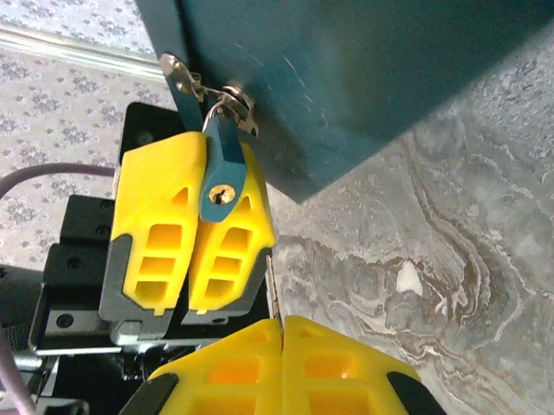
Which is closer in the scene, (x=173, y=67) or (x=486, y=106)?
(x=173, y=67)

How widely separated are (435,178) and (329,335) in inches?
4.92

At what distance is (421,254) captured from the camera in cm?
17.6

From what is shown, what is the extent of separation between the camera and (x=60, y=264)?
0.141m

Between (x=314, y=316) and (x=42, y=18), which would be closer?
(x=314, y=316)

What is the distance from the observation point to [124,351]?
0.165 m

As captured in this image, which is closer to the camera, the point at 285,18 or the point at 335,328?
the point at 285,18

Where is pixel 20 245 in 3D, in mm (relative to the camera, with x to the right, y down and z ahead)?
(-492, 73, 638)

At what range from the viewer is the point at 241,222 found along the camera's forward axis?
0.113 m

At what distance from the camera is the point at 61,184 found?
2.224 feet

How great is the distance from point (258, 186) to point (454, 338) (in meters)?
0.113

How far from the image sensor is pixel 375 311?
0.208 metres

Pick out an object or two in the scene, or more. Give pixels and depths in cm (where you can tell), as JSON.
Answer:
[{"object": "small teal-blue padlock", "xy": [221, 169], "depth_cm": 9.4}, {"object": "key", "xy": [273, 281]}, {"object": "dark teal box", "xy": [346, 78]}]

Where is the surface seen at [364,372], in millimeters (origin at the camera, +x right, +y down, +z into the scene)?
(16, 31, 63)

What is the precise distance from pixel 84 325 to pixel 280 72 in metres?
0.126

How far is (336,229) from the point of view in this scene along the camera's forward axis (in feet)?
0.902

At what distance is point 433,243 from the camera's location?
0.168 meters

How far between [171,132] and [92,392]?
172 mm
